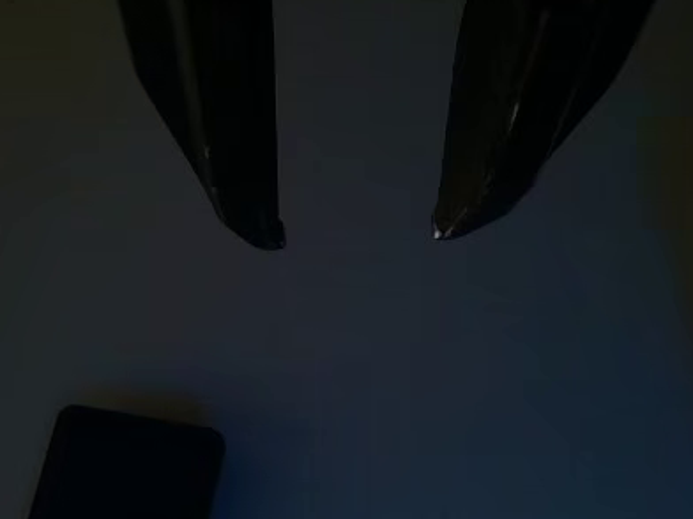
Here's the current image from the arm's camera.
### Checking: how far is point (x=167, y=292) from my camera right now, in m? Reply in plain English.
The range from the camera to point (x=167, y=292) is 0.278 m.

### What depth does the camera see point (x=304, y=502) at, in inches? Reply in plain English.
Relative to the camera, point (x=304, y=502) sits at a depth of 9.3 in.

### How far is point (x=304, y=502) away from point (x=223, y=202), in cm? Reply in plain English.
A string stretched from point (x=304, y=502) to point (x=223, y=202) would measure 17.3 cm.

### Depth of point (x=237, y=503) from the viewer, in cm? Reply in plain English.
The range from the camera to point (x=237, y=503) is 23.6 cm.

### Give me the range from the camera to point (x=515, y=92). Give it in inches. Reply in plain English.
The estimated depth of point (x=515, y=92) from the camera is 3.1 in.

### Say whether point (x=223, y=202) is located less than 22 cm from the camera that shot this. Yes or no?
Yes.

